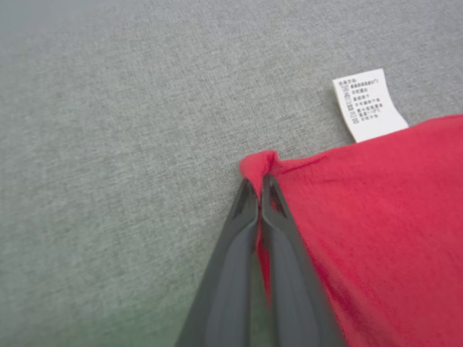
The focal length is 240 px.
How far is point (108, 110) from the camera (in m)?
0.11
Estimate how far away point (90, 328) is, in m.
0.08
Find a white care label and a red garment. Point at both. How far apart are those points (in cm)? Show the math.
White care label: at (374, 119), depth ≈ 10.9 cm
Red garment: at (432, 206), depth ≈ 9.6 cm
Difference across the image ≈ 4.2 cm
Depth difference = 10.9 - 9.6 = 1.3 cm
Total distance = √(difference across the image² + depth difference²) = √(4.2² + 1.3²) = 4.4 cm
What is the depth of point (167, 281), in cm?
8.4
